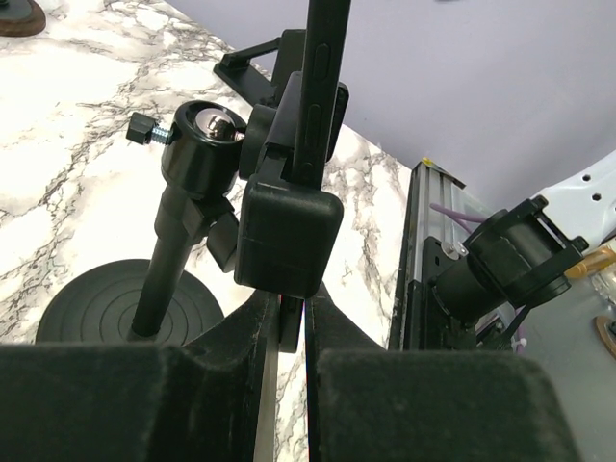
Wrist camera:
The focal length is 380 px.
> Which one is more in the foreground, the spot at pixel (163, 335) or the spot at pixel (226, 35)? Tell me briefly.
That's the spot at pixel (163, 335).
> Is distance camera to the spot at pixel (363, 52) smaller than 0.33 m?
no
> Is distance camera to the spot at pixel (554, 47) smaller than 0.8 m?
yes
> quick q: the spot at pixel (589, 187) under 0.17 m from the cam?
no
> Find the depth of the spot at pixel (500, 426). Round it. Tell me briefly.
Maybe 0.03 m.
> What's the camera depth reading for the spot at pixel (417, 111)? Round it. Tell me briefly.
The depth is 0.60 m.
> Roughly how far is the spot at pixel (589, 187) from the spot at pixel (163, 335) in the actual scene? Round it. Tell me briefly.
Somewhere around 0.35 m.
